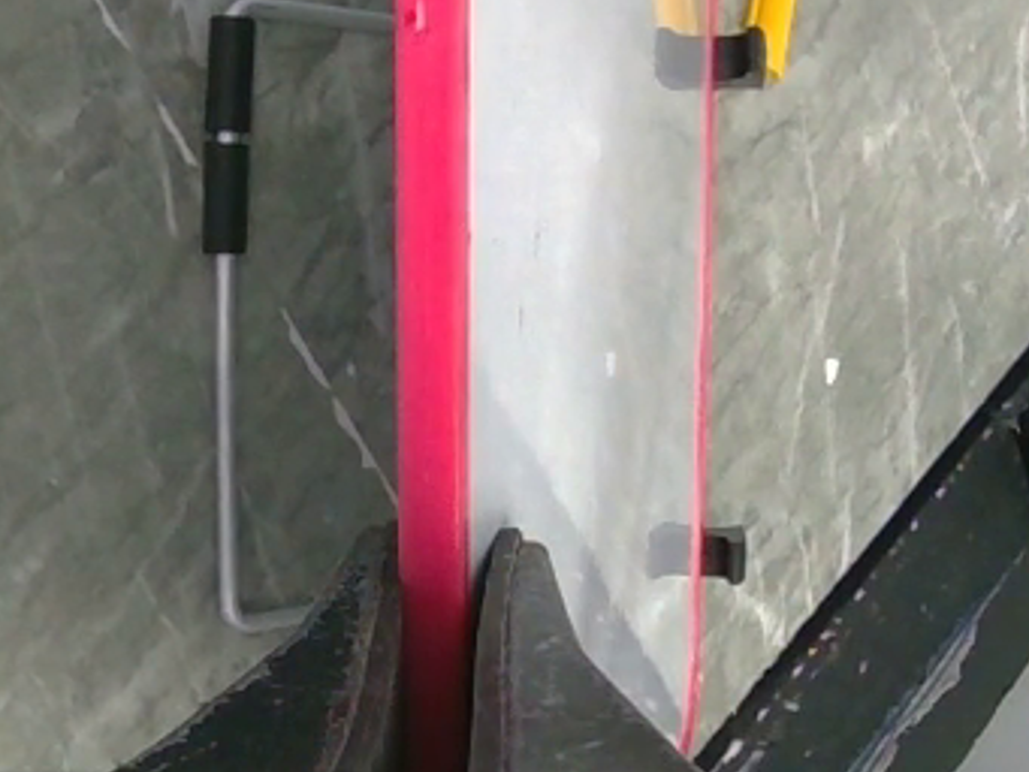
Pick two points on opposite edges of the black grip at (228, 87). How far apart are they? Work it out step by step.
Physical span ≈ 2.7 cm
Edge pixels: (227, 134), (232, 17)
Span in pixels = √((232 - 227)² + (134 - 17)²) = 117 px
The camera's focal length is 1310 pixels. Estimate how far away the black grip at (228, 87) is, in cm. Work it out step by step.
Distance = focal length · physical span / span in pixels = 1310 · 2.7 / 117 = 30.2 cm
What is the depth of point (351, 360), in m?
0.338
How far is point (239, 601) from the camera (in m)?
0.325
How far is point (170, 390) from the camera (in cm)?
30.6
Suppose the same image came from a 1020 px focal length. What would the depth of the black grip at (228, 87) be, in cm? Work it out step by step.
Distance = focal length · physical span / span in pixels = 1020 · 2.7 / 117 = 23.5 cm
